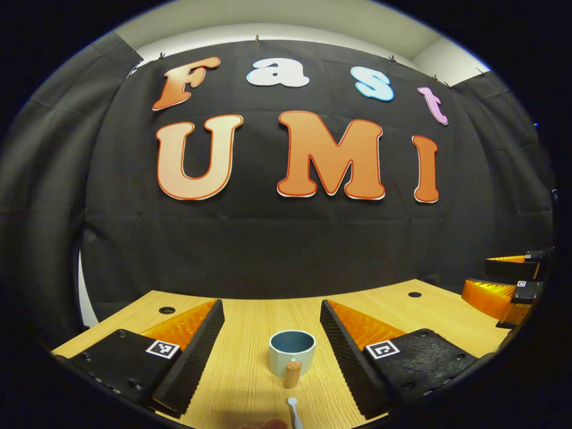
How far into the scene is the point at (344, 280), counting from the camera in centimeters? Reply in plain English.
The camera is separated from the point at (344, 280) by 61.9 centimetres.
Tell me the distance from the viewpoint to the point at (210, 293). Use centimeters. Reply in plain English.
The point at (210, 293) appears at a camera distance of 59.9 centimetres.
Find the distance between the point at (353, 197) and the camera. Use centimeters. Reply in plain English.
The point at (353, 197) is at a depth of 58.4 centimetres.
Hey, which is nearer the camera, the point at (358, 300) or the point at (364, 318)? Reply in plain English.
Depth-wise, of the point at (358, 300) and the point at (364, 318), the nearer is the point at (364, 318).
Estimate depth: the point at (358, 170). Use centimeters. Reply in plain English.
The distance from the camera to the point at (358, 170) is 58.1 centimetres.
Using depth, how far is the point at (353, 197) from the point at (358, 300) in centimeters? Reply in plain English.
The real-world distance between the point at (353, 197) and the point at (358, 300) is approximately 35.8 centimetres.
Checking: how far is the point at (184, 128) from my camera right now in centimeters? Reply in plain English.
The camera sees the point at (184, 128) at a depth of 54.0 centimetres.
